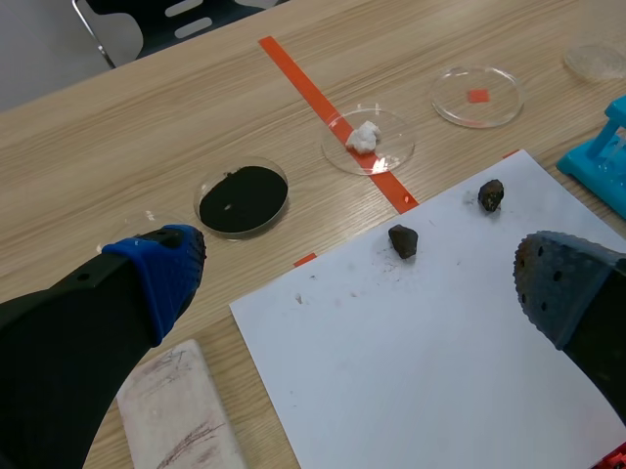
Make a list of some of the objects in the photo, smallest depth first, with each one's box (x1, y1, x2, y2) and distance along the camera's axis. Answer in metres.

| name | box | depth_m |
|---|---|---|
| white paper sheet | [231, 151, 626, 469] | 0.275 |
| dark rock | [388, 225, 419, 259] | 0.302 |
| dark rock | [478, 180, 505, 213] | 0.315 |
| red object | [259, 36, 419, 214] | 0.353 |
| clear petri dish | [194, 157, 289, 240] | 0.355 |
| clear petri dish | [96, 210, 187, 253] | 0.358 |
| white cotton ball | [346, 121, 380, 154] | 0.366 |
| clear petri dish | [321, 105, 415, 175] | 0.375 |
| red object | [468, 89, 490, 104] | 0.400 |
| clear petri dish | [431, 65, 524, 128] | 0.401 |
| clear petri dish | [564, 44, 626, 80] | 0.408 |

